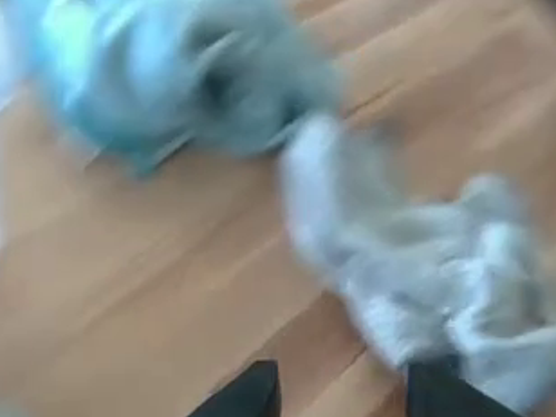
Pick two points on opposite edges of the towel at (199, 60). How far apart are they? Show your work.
Actual span ≈ 17.8 cm
Edges: (34, 73), (317, 52)
Span in the image = √((317 - 34)² + (73 - 52)²) = 284 px
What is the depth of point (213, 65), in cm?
34.0
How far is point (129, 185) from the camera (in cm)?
35.7
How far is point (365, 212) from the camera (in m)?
0.370
